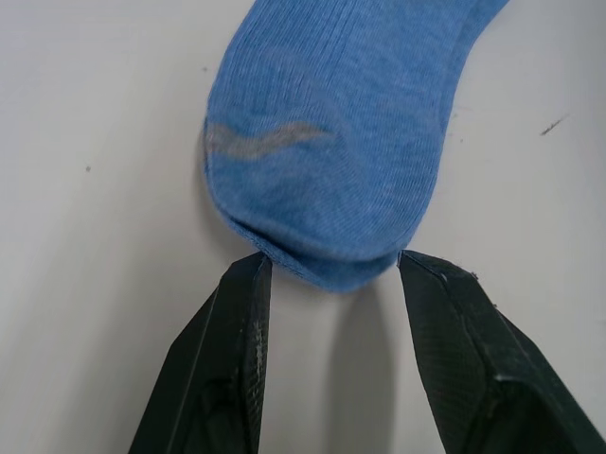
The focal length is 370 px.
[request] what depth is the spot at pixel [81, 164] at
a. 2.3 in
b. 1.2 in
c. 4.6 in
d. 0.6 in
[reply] c
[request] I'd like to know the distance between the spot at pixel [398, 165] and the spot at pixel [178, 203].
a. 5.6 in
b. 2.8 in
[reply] b
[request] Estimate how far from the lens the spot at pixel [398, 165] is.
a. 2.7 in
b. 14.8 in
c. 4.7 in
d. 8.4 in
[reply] c
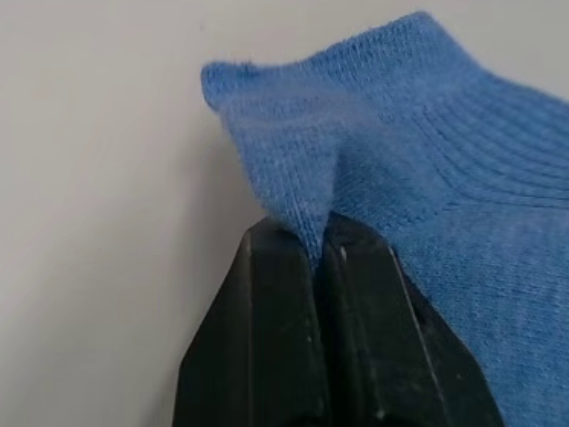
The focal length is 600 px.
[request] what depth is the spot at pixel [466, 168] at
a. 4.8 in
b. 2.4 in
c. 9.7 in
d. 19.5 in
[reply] a
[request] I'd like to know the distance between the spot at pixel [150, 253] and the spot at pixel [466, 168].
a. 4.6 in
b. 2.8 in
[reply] b
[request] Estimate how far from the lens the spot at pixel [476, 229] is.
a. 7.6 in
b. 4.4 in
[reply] b
